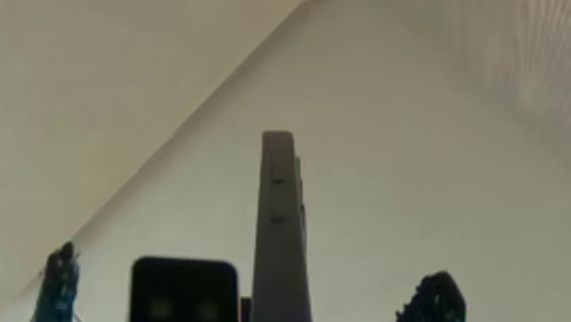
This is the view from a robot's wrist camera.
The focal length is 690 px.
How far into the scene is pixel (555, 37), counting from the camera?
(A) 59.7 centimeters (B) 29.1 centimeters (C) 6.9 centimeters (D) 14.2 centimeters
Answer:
A
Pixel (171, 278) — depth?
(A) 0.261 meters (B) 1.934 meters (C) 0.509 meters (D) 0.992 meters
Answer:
A
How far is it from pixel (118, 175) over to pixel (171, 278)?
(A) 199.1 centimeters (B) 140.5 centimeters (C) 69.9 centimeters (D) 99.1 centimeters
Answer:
C
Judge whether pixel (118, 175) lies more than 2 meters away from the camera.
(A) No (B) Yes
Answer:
A
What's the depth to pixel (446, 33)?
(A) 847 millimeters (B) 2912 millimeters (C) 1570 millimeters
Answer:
A
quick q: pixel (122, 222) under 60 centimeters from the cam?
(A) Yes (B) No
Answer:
B
